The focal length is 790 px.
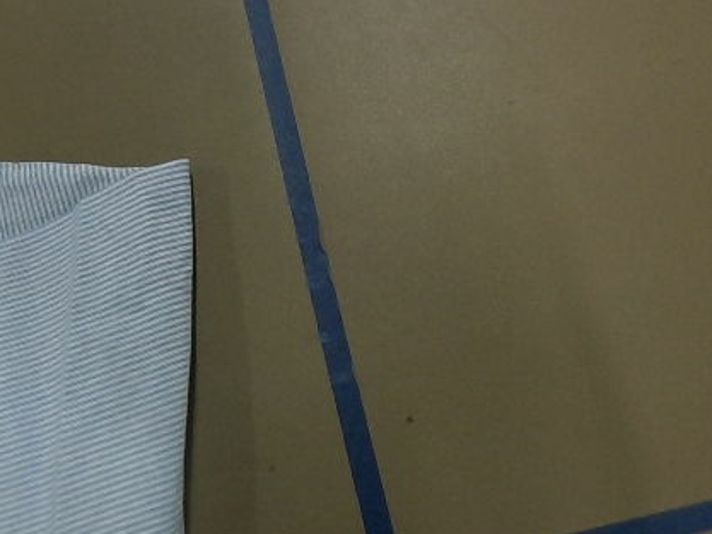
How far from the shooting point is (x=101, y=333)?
0.962 ft

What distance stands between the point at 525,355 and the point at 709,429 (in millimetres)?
69

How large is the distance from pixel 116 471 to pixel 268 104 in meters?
0.155

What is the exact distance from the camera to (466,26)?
1.068ft

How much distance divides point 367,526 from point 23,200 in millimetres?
188

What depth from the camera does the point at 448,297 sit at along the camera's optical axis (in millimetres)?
304

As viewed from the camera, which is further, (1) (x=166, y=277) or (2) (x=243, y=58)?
(2) (x=243, y=58)

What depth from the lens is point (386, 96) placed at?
0.322m

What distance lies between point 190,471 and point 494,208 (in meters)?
0.154

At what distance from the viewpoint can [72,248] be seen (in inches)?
12.06

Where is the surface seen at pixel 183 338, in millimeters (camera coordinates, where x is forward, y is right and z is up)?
(293, -65, -27)

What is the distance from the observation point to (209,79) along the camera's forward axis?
0.327m

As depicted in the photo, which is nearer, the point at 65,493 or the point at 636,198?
the point at 65,493

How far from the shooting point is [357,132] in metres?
0.319

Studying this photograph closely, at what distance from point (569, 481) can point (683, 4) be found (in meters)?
0.194

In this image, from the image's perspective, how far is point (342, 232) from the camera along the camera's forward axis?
31.1 cm

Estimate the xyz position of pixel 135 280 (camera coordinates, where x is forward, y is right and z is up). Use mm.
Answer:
(297, -84, -5)

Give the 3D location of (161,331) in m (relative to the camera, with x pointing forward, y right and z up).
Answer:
(0.292, -0.073, -0.024)

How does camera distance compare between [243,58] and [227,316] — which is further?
[243,58]

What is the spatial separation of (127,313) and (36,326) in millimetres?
39

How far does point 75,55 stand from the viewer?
1.093 ft
